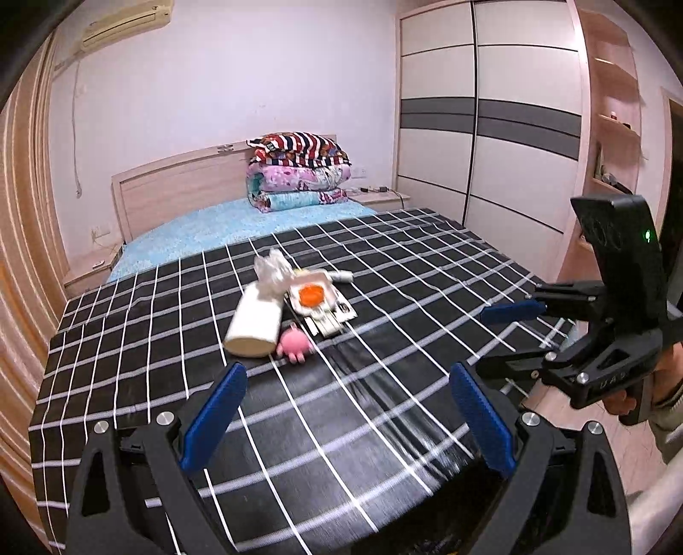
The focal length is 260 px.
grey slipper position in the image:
not visible
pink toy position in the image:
column 295, row 342
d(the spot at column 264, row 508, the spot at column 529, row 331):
34.4 cm
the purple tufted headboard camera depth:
not in view
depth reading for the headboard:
147.6 cm
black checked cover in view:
1
